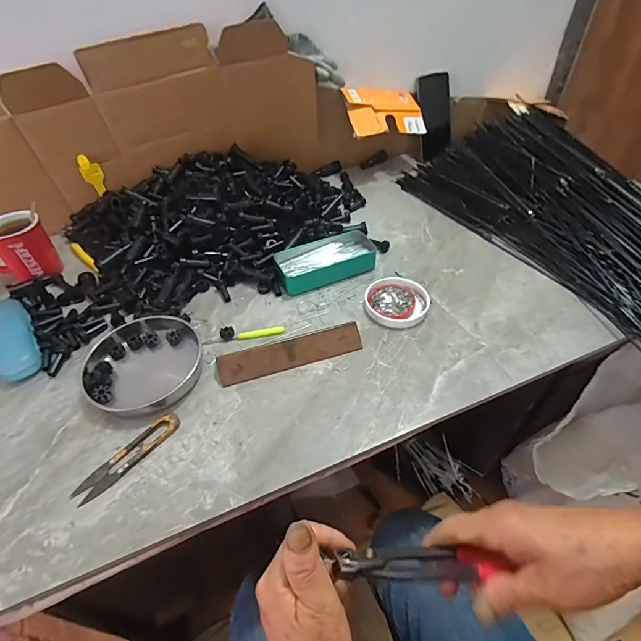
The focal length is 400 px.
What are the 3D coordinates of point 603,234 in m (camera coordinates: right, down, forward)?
(0.432, -0.131, 0.605)

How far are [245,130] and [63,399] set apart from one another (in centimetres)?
57.5

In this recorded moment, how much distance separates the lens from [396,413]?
454 mm

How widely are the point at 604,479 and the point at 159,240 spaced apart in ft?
2.86

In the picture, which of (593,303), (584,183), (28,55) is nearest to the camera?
(593,303)

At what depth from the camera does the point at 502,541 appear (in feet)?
0.90

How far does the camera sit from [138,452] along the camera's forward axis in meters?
0.43

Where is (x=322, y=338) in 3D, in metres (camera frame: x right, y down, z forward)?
(0.003, 0.023, 0.510)

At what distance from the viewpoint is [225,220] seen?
0.67 meters

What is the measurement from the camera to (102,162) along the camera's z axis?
0.71 metres

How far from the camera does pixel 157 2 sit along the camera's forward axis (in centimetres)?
93.1

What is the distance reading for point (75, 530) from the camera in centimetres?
37.9

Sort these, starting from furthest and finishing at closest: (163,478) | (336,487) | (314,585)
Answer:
(336,487) > (163,478) > (314,585)

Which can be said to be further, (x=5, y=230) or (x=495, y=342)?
(x=5, y=230)

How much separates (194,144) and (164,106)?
84 mm

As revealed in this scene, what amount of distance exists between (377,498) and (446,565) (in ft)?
3.02

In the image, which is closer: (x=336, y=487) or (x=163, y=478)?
(x=163, y=478)

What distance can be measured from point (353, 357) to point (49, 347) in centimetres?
40.6

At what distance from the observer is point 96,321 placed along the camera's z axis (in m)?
0.57

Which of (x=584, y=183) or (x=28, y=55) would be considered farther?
(x=28, y=55)

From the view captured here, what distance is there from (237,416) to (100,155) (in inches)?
21.99

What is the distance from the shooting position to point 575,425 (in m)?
0.85

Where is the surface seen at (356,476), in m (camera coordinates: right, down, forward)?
(0.108, 0.468, 1.187)
